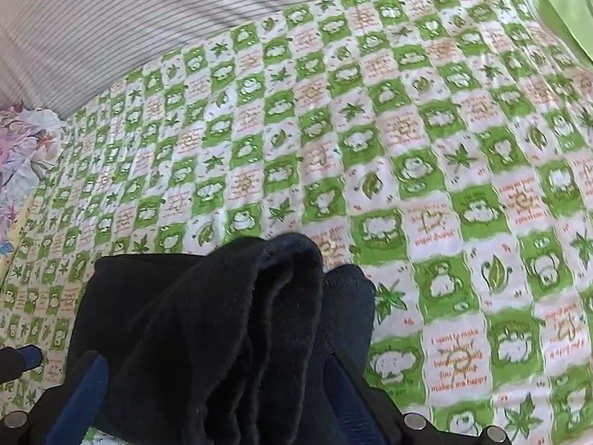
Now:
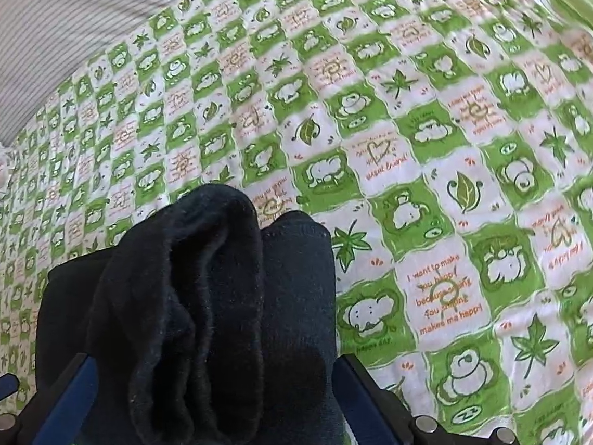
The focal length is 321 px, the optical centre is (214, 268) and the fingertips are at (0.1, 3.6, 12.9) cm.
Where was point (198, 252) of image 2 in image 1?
[266, 289]
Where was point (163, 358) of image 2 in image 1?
[226, 377]
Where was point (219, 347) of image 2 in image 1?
[270, 373]
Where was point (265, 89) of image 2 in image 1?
[336, 131]
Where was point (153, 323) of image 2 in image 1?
[227, 349]
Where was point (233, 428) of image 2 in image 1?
out of view
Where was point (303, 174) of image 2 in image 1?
[359, 225]
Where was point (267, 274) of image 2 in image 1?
[321, 319]
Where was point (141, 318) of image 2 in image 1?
[211, 339]
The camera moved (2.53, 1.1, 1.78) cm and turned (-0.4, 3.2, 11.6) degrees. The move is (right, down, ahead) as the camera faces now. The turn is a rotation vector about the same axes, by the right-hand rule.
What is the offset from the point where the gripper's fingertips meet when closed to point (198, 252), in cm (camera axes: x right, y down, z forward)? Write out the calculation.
In image 1: (266, 289)
Lens distortion: small
With the camera's turn undone = (266, 289) rotated by (0.4, -3.2, -11.6) degrees = (251, 278)
Parallax in x = 251 - 198 = 53 px
Pixels from centre = 251 - 214 = 37 px
Depth = (focal length * move right - pixels from centre * move ahead) / parallax = (321 * 2.53 - 37 * 1.78) / 53 = (812.13 - 65.86) / 53 = 746.27 / 53 = 14.1 cm
Right of the camera = (x - centre x) * depth / focal length = (198 - 214) * 14.1 / 321 = -0.7 cm
Down from the camera = (y - centre y) * depth / focal length = (252 - 268) * 14.1 / 321 = -0.7 cm
From the fingertips = (right, down, depth) - fingertips = (-0.7, -0.7, 14.1) - (0.1, 3.6, 12.9) = (-0.8, -4.3, 1.2) cm
Between the fingers? no
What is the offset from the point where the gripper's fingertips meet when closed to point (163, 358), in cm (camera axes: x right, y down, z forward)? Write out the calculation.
In image 1: (226, 377)
Lens distortion: small
With the camera's turn undone = (226, 377) rotated by (0.4, -3.2, -11.6) degrees = (230, 371)
Parallax in x = 230 - 163 = 67 px
Pixels from centre = 230 - 214 = 16 px
Depth = (focal length * move right - pixels from centre * move ahead) / parallax = (321 * 2.53 - 16 * 1.78) / 67 = (812.13 - 28.48) / 67 = 783.65 / 67 = 11.7 cm
Right of the camera = (x - centre x) * depth / focal length = (163 - 214) * 11.7 / 321 = -1.9 cm
Down from the camera = (y - centre y) * depth / focal length = (358 - 268) * 11.7 / 321 = 3.3 cm
From the fingertips = (right, down, depth) - fingertips = (-1.9, 3.3, 11.7) - (0.1, 3.6, 12.9) = (-2.0, -0.3, -1.2) cm
Between the fingers? maybe
